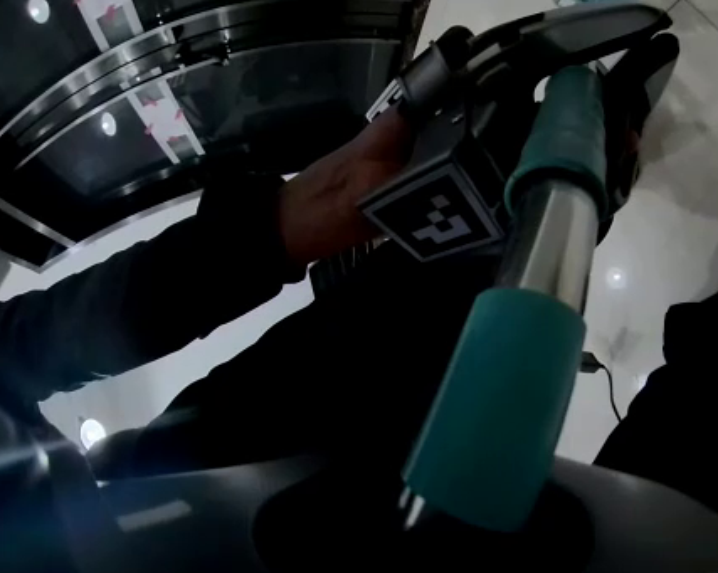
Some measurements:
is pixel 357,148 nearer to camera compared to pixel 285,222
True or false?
true
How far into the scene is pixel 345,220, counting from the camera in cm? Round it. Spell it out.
sixteen centimetres
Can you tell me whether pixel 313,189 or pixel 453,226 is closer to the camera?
pixel 453,226
